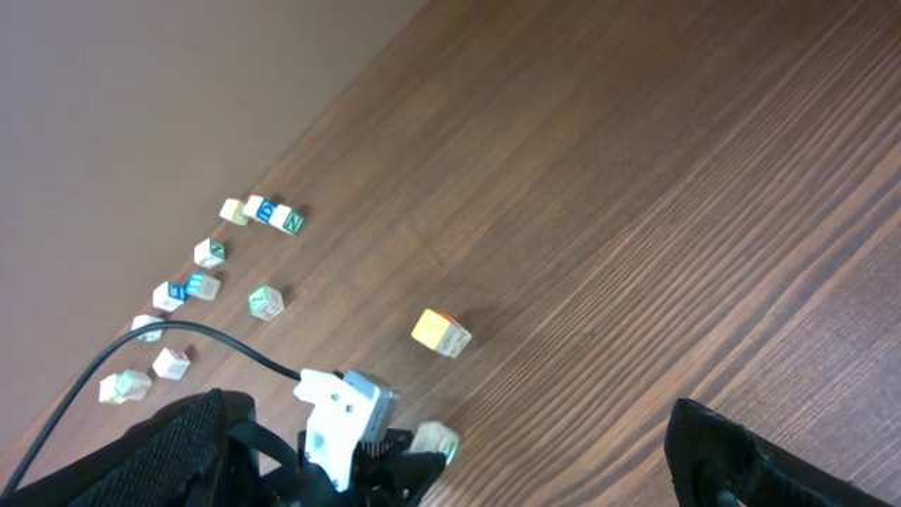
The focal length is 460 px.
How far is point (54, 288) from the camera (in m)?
0.655
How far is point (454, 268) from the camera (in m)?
0.514
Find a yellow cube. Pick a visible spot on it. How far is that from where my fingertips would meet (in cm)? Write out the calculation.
Where the fingertips would meet: pixel (444, 420), depth ≈ 9.5 cm
Yellow cube: pixel (439, 333), depth ≈ 42.0 cm
Forward = object depth − fingertip depth = 42.0 − 9.5 = 32.5 cm
Right of the fingertips ≈ -0.5 cm
Down from the fingertips ≈ 3.9 cm
Total distance = √(forward² + right² + down²) = √(32.5² + (-0.5)² + 3.9²) = 32.7 cm
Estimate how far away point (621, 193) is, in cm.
46.2
